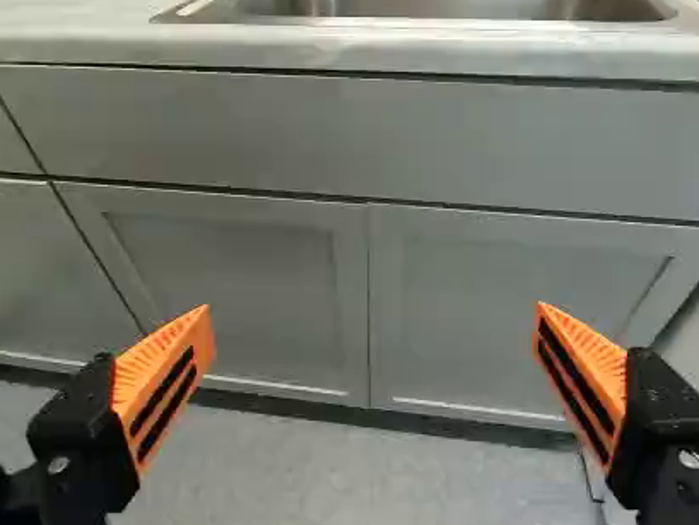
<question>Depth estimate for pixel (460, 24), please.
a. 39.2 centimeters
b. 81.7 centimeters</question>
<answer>a. 39.2 centimeters</answer>
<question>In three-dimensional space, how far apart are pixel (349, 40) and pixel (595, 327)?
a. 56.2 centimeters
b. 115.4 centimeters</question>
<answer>a. 56.2 centimeters</answer>
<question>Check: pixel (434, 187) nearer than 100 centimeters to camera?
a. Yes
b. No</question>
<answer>a. Yes</answer>
